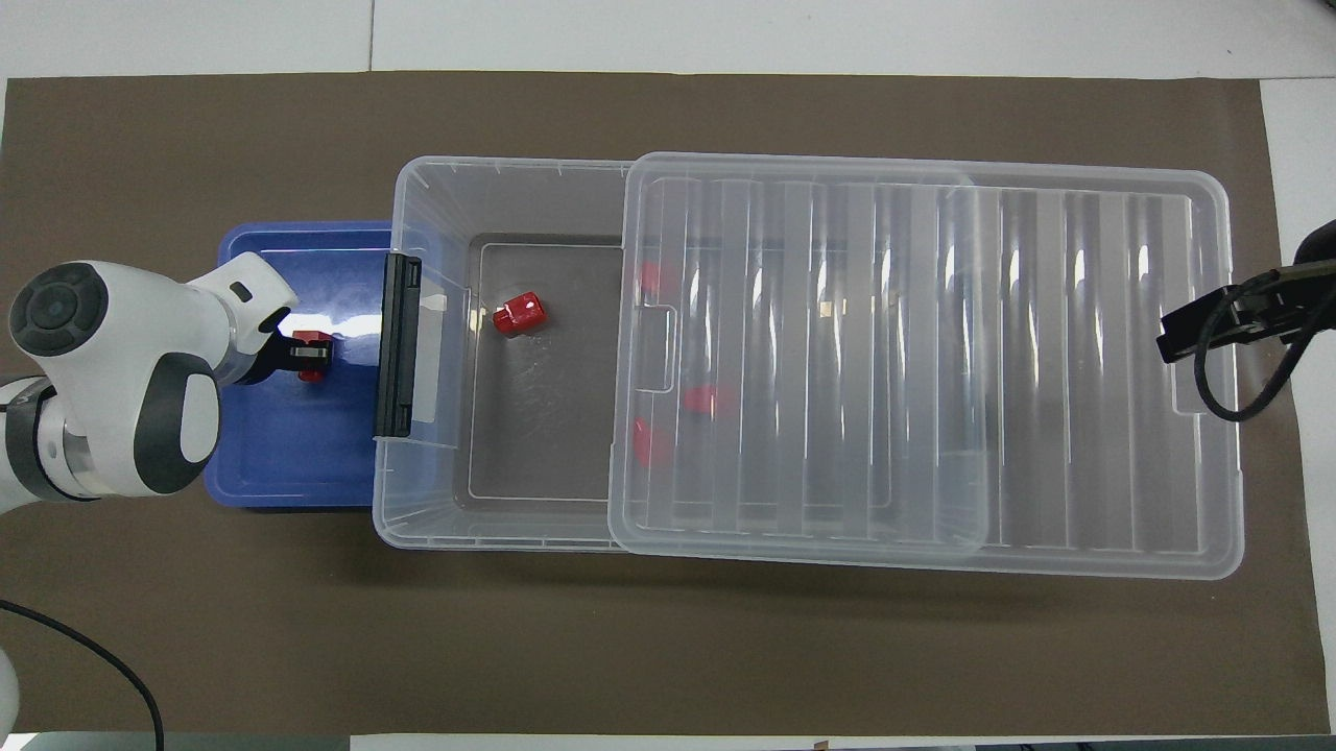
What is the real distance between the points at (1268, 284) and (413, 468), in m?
0.794
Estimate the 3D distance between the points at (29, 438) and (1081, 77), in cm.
112.7
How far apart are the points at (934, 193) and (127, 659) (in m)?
1.020
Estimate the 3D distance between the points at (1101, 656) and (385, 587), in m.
0.825
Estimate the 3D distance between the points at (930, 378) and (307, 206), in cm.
75.3
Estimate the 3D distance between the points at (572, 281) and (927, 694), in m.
0.634
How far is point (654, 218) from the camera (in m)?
0.705
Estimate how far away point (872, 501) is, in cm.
67.0
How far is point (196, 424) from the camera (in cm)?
55.8
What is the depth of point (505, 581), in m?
0.836
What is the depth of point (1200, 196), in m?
0.686
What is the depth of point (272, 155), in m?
0.887
